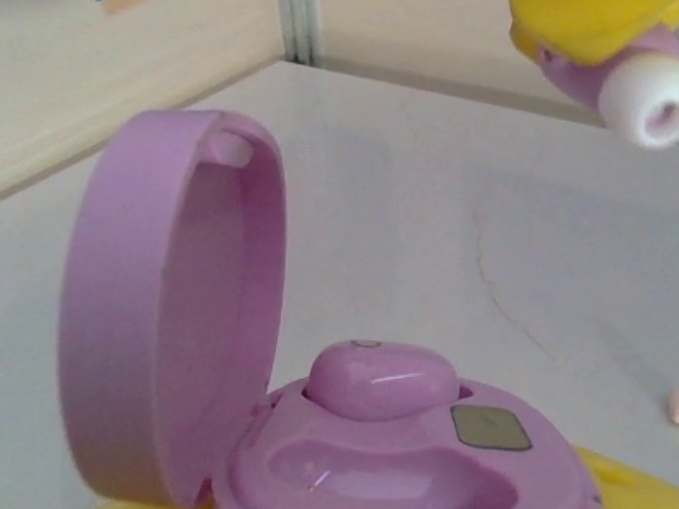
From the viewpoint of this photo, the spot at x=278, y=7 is 0.850 metres away.
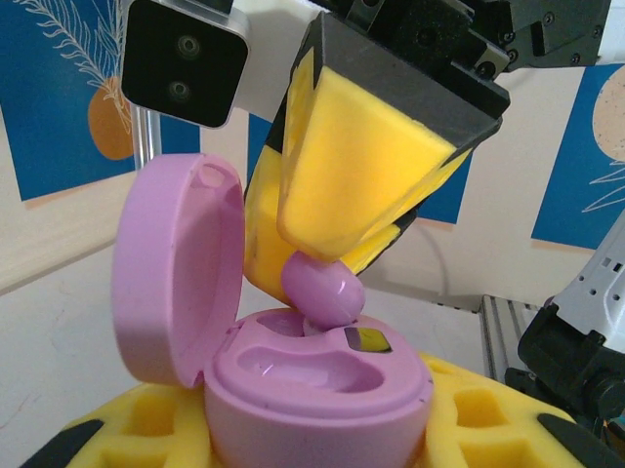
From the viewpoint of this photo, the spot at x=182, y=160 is 0.061 metres away.
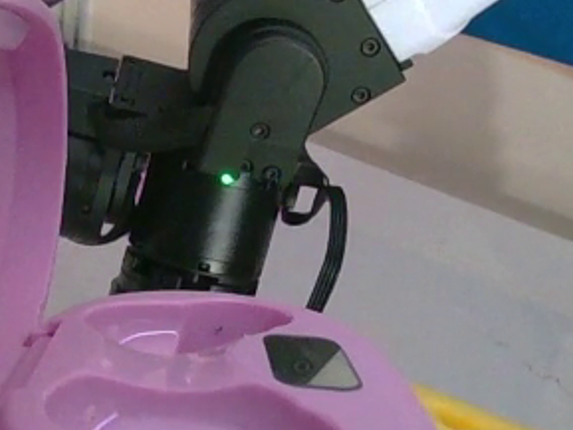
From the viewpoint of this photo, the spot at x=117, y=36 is 0.940 metres away.
